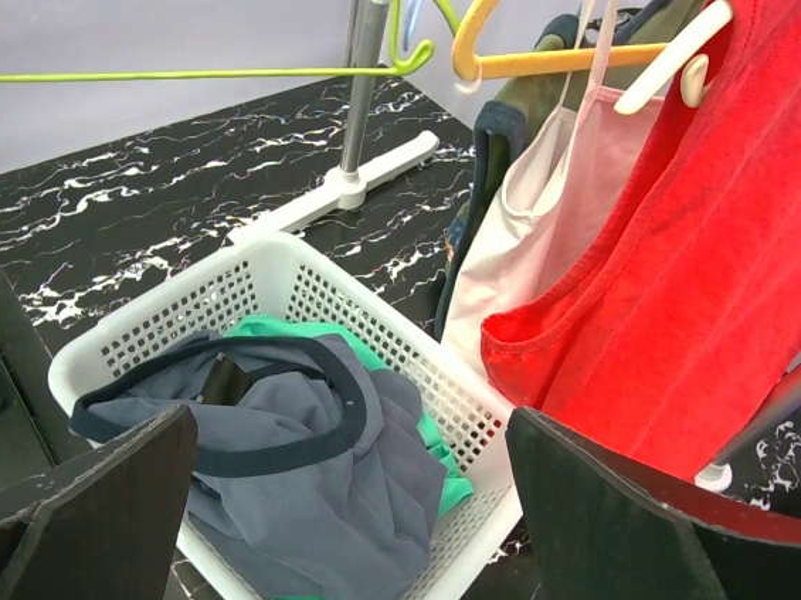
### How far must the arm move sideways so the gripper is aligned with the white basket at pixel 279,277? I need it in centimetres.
left by 7.2 centimetres

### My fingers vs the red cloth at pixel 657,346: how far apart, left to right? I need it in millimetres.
right by 209 millimetres

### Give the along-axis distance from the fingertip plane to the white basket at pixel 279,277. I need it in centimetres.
approximately 34.0 centimetres

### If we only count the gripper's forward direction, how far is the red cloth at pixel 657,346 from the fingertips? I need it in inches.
approximately 6.3 inches

